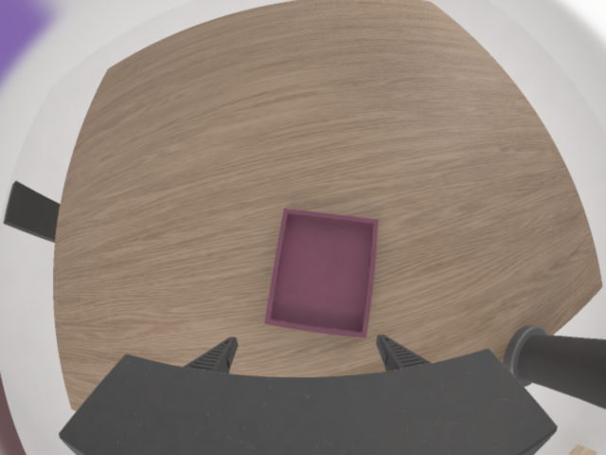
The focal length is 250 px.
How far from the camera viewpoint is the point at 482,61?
1.252 feet

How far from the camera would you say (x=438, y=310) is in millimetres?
252

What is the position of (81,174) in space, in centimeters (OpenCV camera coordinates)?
(-47.4, -11.3, 36.5)

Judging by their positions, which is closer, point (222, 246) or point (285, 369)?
point (285, 369)

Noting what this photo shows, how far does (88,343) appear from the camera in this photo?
265 millimetres

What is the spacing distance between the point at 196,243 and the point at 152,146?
0.696ft

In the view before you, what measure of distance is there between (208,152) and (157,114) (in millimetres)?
180

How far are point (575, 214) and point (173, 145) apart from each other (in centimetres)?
75.6

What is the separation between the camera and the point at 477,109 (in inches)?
13.19

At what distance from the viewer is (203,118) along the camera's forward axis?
363 mm

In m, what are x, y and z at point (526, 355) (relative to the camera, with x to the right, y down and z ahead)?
(0.283, 0.162, 0.186)

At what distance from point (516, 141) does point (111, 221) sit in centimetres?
73.1

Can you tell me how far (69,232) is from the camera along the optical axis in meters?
0.328

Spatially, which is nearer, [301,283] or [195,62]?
[301,283]

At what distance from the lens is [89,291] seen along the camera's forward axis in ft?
0.953

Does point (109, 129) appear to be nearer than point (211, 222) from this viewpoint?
No

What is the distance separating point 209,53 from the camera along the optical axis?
42.9 centimetres
